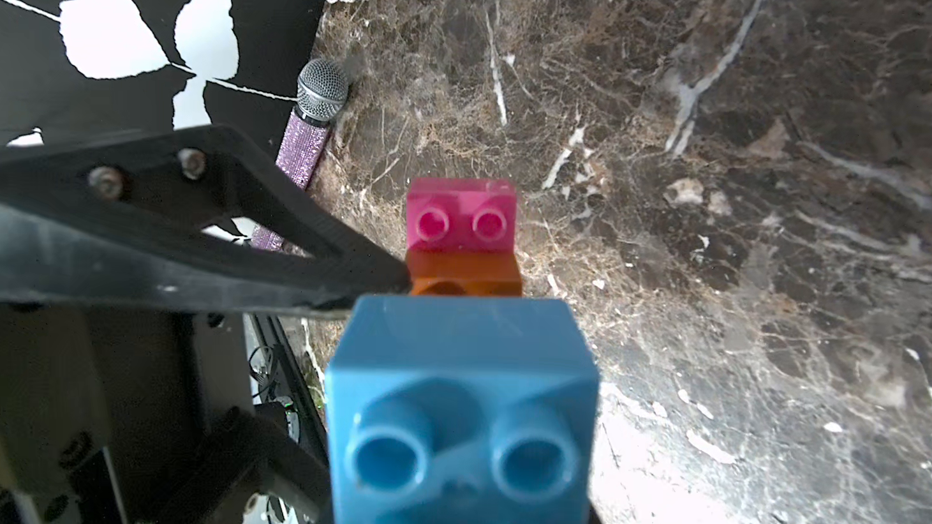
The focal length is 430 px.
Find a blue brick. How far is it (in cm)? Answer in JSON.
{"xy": [459, 381], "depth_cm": 5.0}
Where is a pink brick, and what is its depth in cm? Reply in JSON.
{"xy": [459, 212], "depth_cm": 12.1}
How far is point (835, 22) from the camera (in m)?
0.165
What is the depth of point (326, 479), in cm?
14.1
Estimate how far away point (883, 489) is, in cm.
14.3
